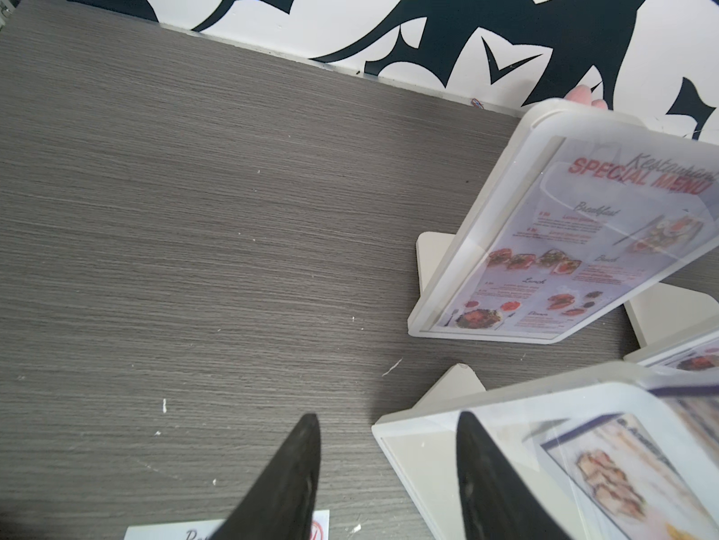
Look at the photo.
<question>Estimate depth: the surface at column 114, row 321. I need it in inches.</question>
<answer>roughly 10.5 in</answer>
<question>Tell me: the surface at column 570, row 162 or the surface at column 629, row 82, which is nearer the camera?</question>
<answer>the surface at column 570, row 162</answer>
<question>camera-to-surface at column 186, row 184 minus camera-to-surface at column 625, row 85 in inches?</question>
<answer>roughly -3.2 in</answer>
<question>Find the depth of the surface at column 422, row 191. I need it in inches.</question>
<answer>roughly 13.8 in</answer>
